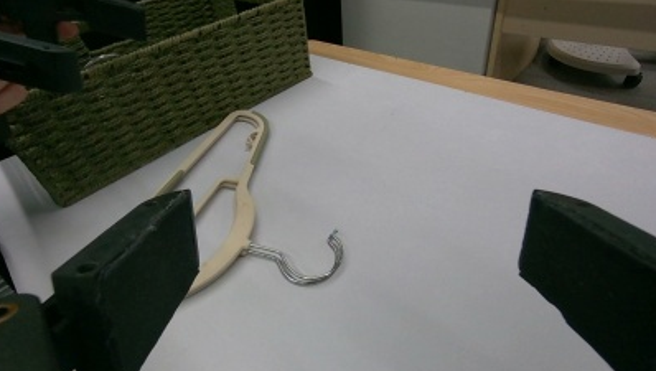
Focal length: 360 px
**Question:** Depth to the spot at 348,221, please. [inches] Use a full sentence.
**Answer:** The spot at 348,221 appears at a camera distance of 12.4 in.

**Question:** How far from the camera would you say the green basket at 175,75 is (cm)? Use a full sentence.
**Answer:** The camera sees the green basket at 175,75 at a depth of 40.3 cm.

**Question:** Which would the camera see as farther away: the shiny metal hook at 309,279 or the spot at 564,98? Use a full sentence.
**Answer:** In this photo, of the shiny metal hook at 309,279 and the spot at 564,98, the more distant one is the spot at 564,98.

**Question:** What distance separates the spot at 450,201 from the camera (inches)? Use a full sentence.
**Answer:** The distance from the camera to the spot at 450,201 is 12.6 in.

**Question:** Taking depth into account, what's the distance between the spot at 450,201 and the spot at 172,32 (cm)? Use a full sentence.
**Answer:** The 3D distance between the spot at 450,201 and the spot at 172,32 comes to 56.1 cm.

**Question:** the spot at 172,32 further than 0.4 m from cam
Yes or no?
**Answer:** Yes

